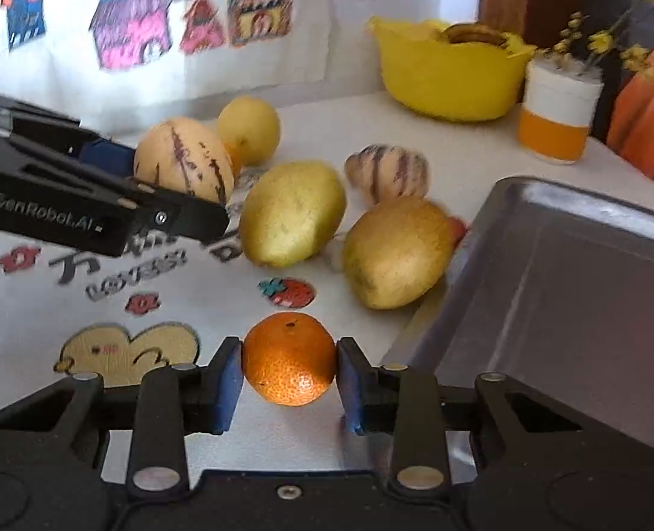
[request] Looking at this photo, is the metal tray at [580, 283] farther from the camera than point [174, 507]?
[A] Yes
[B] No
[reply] A
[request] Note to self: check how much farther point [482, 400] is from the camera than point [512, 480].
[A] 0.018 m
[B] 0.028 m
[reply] B
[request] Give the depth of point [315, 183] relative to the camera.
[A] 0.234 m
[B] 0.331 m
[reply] A
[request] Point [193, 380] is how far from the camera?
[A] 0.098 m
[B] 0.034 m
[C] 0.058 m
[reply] A
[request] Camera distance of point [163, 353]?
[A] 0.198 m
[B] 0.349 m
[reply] A
